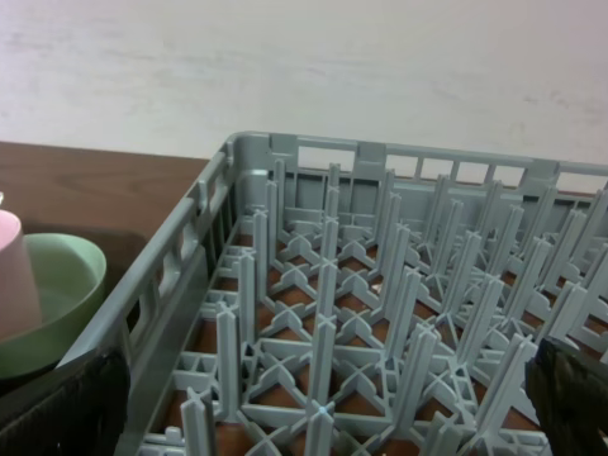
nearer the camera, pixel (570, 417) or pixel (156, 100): Pixel (570, 417)
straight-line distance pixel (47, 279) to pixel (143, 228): 12.5 cm
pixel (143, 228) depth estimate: 45.6 cm
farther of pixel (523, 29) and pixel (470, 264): Pixel (523, 29)
